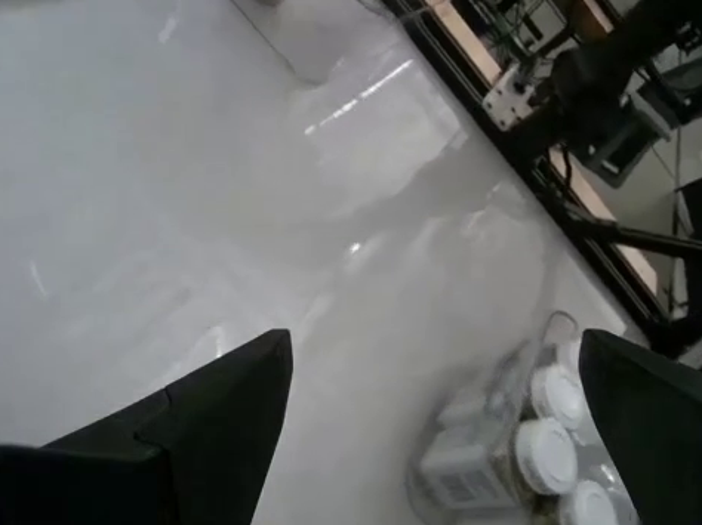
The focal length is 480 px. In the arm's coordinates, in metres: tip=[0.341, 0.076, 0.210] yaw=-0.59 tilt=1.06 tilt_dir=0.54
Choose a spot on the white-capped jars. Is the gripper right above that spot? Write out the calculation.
White-capped jars: pixel (550, 442)
Going straight down, the gripper lands at: (172, 476)
Error right in the image ≈ 0.191 m
Error up in the image ≈ 0.024 m
Image right, in the arm's axes = (cos(yaw), sin(yaw)) = (cos(-0.59), sin(-0.59)) = (0.831, -0.556)
Image up, in the arm's axes = (-sin(yaw), cos(yaw)) = (0.556, 0.831)
Move = error right × image right + error up × image up = 0.191 × (0.831, -0.556) + 0.024 × (0.556, 0.831) = (0.172, -0.086) m
Target = tip + move = (0.341, 0.076) + (0.172, -0.086) = (0.513, -0.010) m
Distance to move = √(0.172² + (-0.086)²) = 0.192 m
Lined up (within 0.02 m)? 0.192 ≥ 0.02, so no
